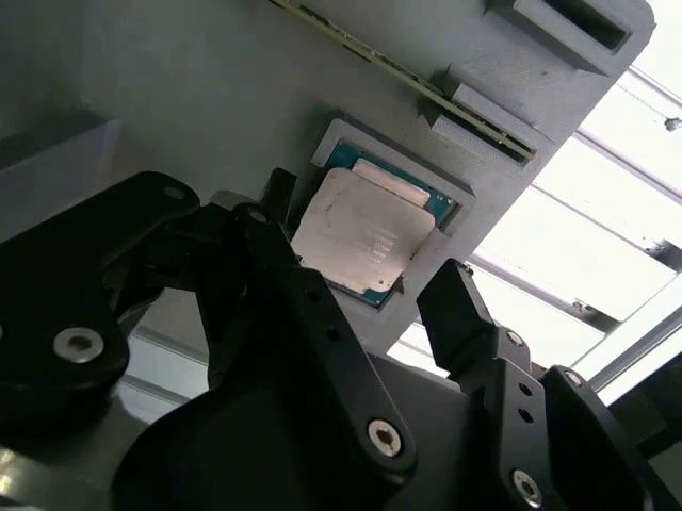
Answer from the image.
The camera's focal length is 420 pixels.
Please tell me whether the surface at 540,51 or the surface at 635,165 is farther from the camera.
[A] the surface at 540,51 [B] the surface at 635,165
B
Given the surface at 406,36 and the surface at 302,296, return the one closer to the camera.
[A] the surface at 406,36 [B] the surface at 302,296
B
Now determine: the surface at 100,294 or the surface at 143,342, which is farther from the camera?
[A] the surface at 100,294 [B] the surface at 143,342
B
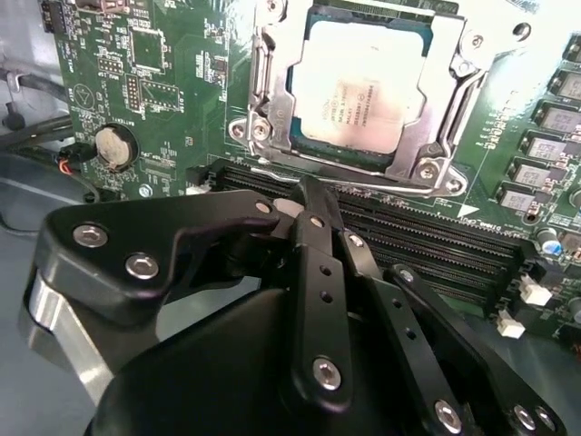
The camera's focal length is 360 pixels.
Please tell me whether the surface at 508,43 or the surface at 110,328 is farther from the camera.
[A] the surface at 508,43 [B] the surface at 110,328
A
Given the surface at 286,389 and the surface at 537,361, return the one closer to the camera.
[A] the surface at 537,361 [B] the surface at 286,389
B
Now determine: the surface at 469,73 or the surface at 450,173, which is farther from the camera?
[A] the surface at 469,73 [B] the surface at 450,173
B
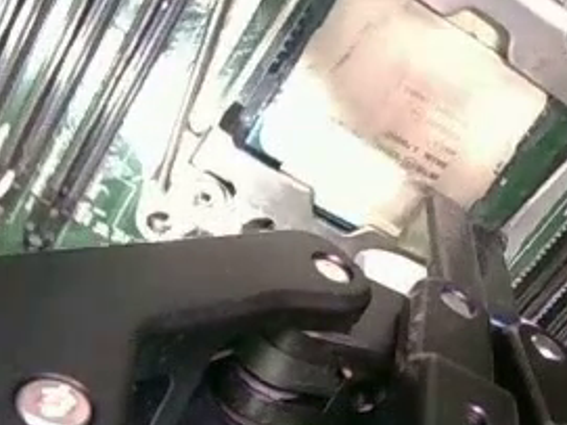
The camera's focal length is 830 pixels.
Given the surface at 114,49 and the surface at 103,407, return the one closer to the camera.
[A] the surface at 103,407 [B] the surface at 114,49
A
Now determine: the surface at 565,103 or the surface at 551,289, which is farther from the camera?
[A] the surface at 565,103 [B] the surface at 551,289
B
